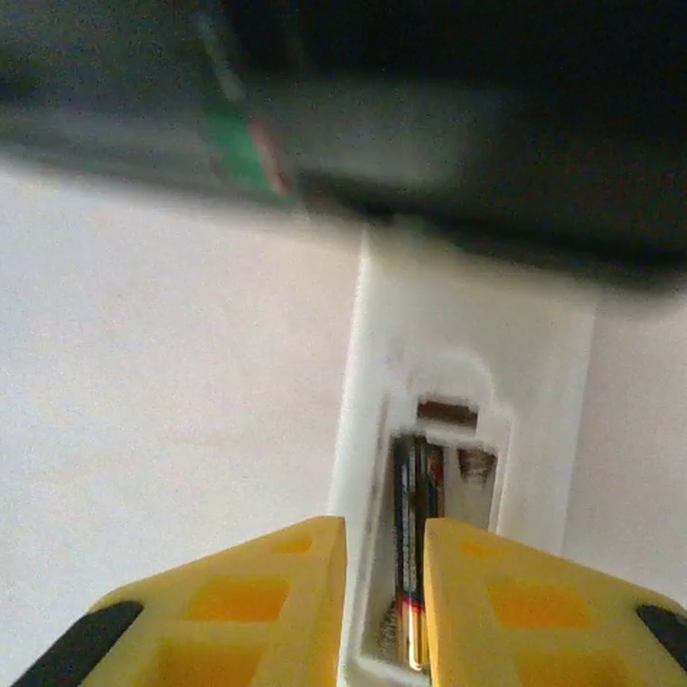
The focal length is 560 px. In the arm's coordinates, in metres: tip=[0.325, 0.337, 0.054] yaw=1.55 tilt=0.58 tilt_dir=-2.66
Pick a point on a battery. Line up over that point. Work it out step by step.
Battery: pixel (412, 553)
Going straight down, the gripper lands at: (413, 516)
Error right in the picture ≈ 0.000 m
Error up in the picture ≈ -0.007 m
Picture right, in the arm's axes = (cos(yaw), sin(yaw)) = (cos(1.55), sin(1.55)) = (0.021, 1.000)
Picture up, in the arm's axes = (-sin(yaw), cos(yaw)) = (-1.000, 0.021)
Move = error right · picture right + error up · picture up = 0.000 · (0.021, 1.000) + (-0.007) · (-1.000, 0.021) = (0.007, 0.000) m
Goal = tip + move = (0.325, 0.337) + (0.007, 0.000) = (0.332, 0.337) m
Distance to move = √(0.007² + 0.000²) = 0.007 m
Lined up before the move (within 0.02 m)? 0.007 < 0.02, so yes
